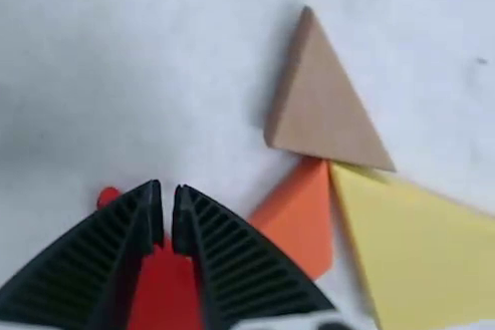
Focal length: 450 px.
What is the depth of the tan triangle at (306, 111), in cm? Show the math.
Actual size: about 2.4 cm
Edge pixels: (264, 134), (353, 87)
Size in the image = sqrt((353 - 264)^2 + (134 - 87)^2) = 101 px
Depth = focal length * actual size / size in the image = 450 * 2.4 / 101 = 10.7 cm
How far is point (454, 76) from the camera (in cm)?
11.0
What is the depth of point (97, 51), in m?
0.113
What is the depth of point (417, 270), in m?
0.127
